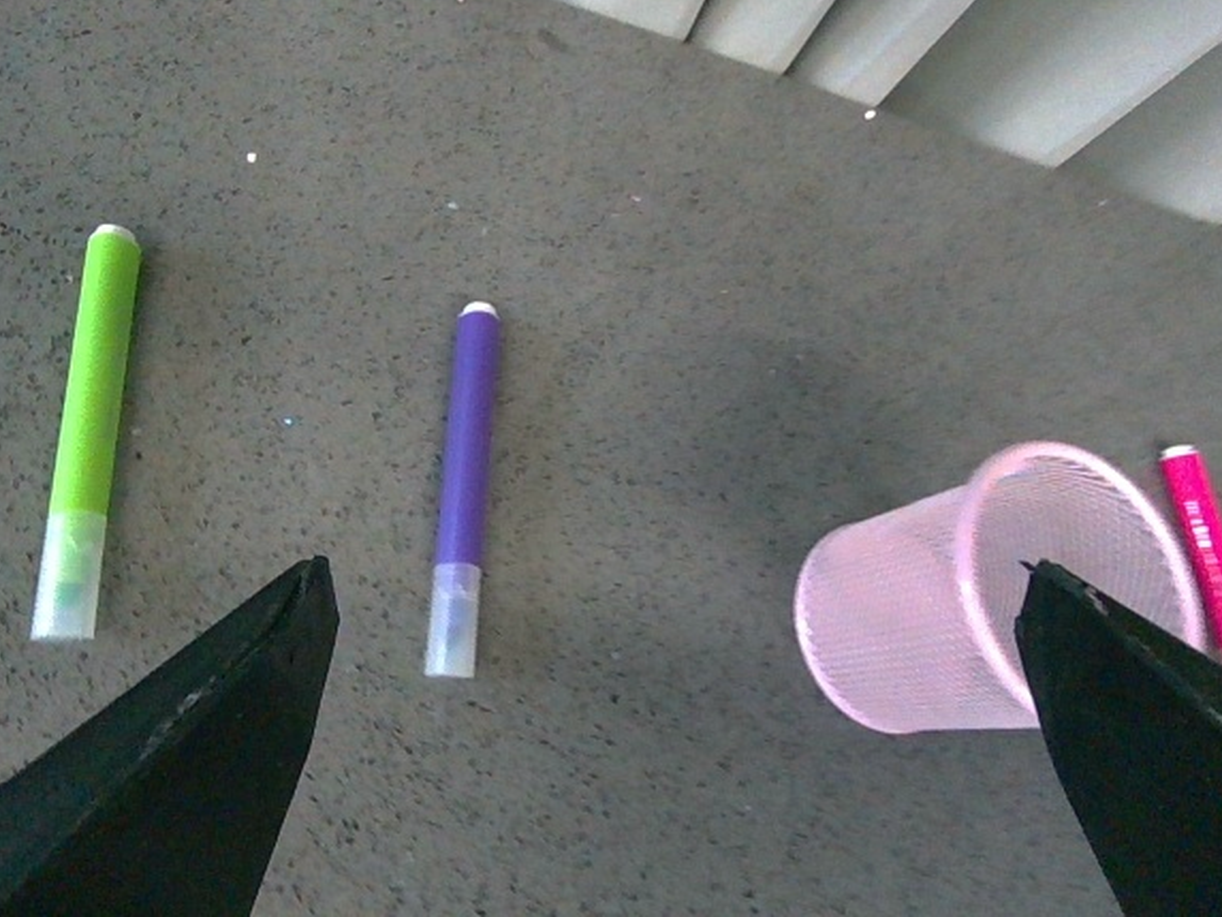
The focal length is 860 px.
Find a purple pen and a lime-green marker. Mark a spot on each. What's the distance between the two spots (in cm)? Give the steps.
Purple pen: pixel (458, 554), depth ~ 27.6 cm
Lime-green marker: pixel (73, 541), depth ~ 24.1 cm
Gap across the image ~ 10.5 cm
Depth gap = 27.6 - 24.1 = 3.5 cm
Distance = sqrt(gap across the image**2 + depth gap**2) = sqrt(10.5**2 + 3.5**2) = 11.1 cm
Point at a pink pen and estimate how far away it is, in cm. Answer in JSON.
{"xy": [1184, 469], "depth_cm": 42.3}
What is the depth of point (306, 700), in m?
0.092
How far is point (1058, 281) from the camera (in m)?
0.453
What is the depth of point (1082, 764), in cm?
8.9
